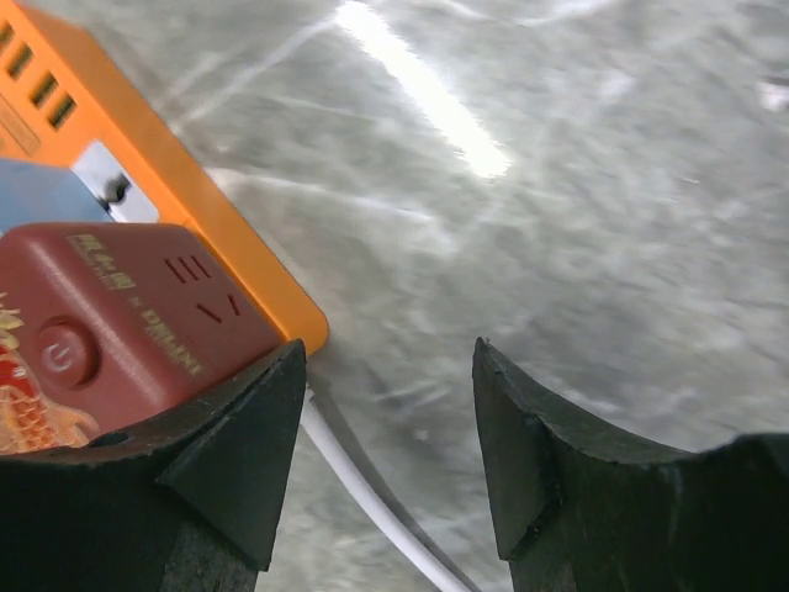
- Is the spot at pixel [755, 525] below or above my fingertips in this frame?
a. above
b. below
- b
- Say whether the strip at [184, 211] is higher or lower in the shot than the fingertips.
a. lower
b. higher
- b
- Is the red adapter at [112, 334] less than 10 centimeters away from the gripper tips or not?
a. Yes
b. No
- a
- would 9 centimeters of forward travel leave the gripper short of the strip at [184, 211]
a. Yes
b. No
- b
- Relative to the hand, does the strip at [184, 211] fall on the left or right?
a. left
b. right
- a
